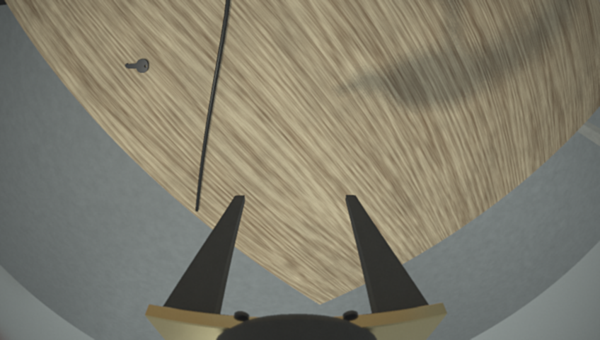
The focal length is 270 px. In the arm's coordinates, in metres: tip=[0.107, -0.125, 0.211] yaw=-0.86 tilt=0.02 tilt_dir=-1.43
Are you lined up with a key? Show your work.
Key: at (139, 66)
Spot straight below the gripper: (292, 109)
Gap right in the picture ≈ -0.197 m
Gap up in the picture ≈ 0.070 m
Picture right, in the arm's axes = (cos(yaw), sin(yaw)) = (cos(-0.86), sin(-0.86)) = (0.652, -0.758)
Picture up, in the arm's axes = (-sin(yaw), cos(yaw)) = (0.758, 0.652)
Move = gap right × picture right + gap up × picture up = -0.197 × (0.652, -0.758) + 0.070 × (0.758, 0.652) = (-0.075, 0.195) m
Goal = tip + move = (0.107, -0.125) + (-0.075, 0.195) = (0.032, 0.070) m
Distance to move = √((-0.075)² + 0.195²) = 0.209 m
Lined up (within 0.02 m)? 0.209 ≥ 0.02, so no
